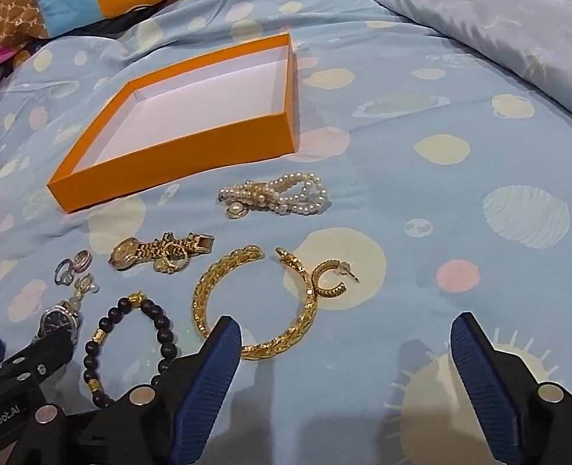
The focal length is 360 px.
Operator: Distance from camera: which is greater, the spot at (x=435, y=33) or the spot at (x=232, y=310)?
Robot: That would be the spot at (x=435, y=33).
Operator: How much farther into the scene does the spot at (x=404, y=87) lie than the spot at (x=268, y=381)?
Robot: Something like 13.4 cm.
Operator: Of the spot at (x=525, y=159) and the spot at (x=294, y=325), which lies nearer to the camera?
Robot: the spot at (x=294, y=325)
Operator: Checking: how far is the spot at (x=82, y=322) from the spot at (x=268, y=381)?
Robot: Straight line: 12.4 cm.
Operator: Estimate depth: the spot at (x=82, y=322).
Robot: Roughly 18.6 cm.
